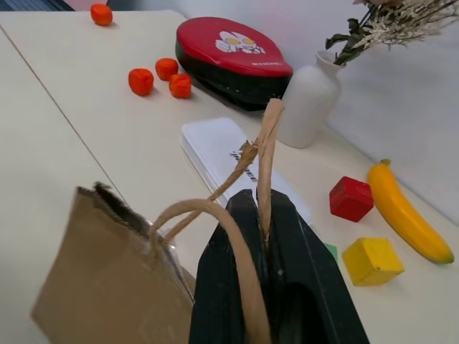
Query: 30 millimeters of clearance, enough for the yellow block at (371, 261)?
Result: nope
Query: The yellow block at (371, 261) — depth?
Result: 306 millimeters
